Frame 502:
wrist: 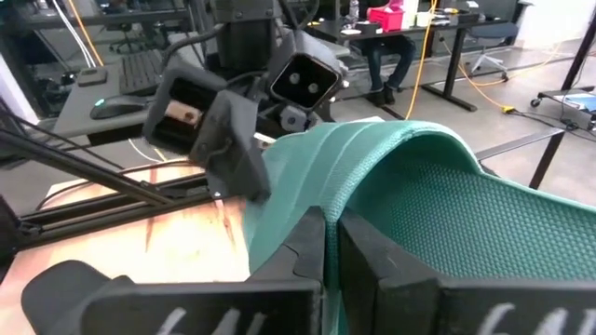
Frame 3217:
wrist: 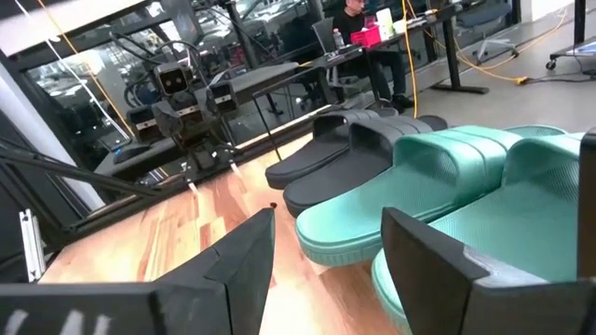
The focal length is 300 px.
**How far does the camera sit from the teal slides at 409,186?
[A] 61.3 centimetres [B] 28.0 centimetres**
B

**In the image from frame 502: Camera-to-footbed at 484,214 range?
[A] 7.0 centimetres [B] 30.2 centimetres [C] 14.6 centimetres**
C

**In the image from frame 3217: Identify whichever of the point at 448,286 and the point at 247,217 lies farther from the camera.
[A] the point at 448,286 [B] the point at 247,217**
B

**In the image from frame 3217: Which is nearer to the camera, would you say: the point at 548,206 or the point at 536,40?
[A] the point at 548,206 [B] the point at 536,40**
A

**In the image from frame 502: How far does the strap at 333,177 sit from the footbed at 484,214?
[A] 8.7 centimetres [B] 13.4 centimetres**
A

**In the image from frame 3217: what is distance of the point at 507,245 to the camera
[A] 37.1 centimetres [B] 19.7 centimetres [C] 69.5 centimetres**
B

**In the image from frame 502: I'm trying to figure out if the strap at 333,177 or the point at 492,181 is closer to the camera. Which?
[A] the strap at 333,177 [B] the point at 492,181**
A

